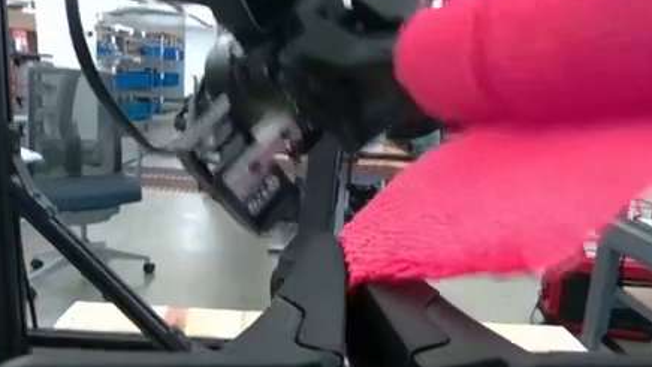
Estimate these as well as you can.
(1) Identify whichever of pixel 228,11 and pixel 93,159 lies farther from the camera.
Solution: Pixel 93,159.
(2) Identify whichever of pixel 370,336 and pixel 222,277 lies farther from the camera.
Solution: Pixel 222,277.
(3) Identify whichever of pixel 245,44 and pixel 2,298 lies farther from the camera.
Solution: Pixel 2,298.
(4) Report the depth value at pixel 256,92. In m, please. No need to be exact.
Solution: That's 0.21 metres.
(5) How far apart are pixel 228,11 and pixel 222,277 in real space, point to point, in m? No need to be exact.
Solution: I'd say 2.76 metres.
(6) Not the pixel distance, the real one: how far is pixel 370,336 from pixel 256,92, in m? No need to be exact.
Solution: I'd say 0.16 metres.
